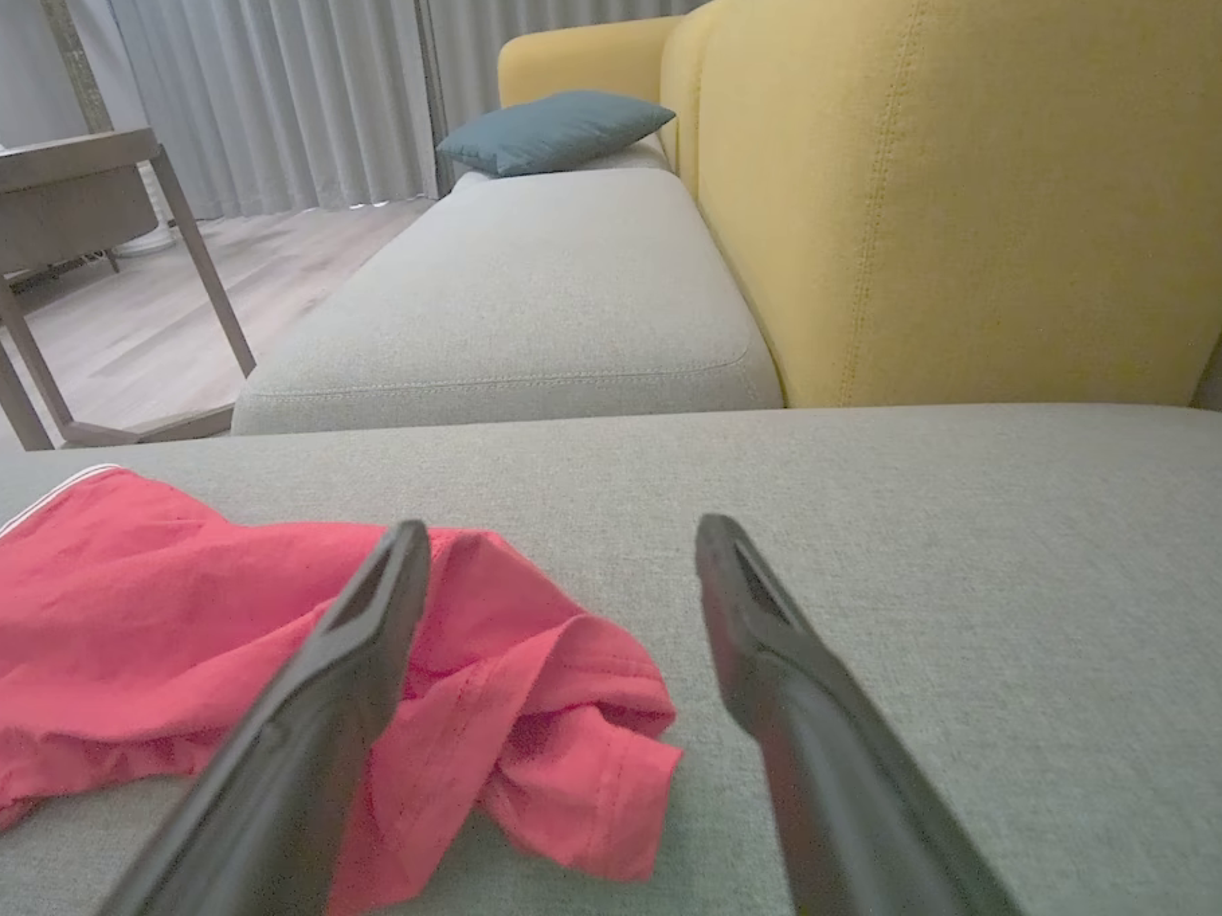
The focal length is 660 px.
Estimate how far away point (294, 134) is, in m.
3.531
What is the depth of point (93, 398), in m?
1.616
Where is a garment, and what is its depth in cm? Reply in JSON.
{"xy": [65, 665], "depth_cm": 25.7}
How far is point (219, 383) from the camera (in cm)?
161.3
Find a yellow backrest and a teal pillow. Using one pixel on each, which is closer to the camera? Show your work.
Yellow backrest: at (990, 128), depth ≈ 42.5 cm
Teal pillow: at (579, 125), depth ≈ 157.6 cm
Compare the depths: 42.5 < 157.6
Answer: yellow backrest
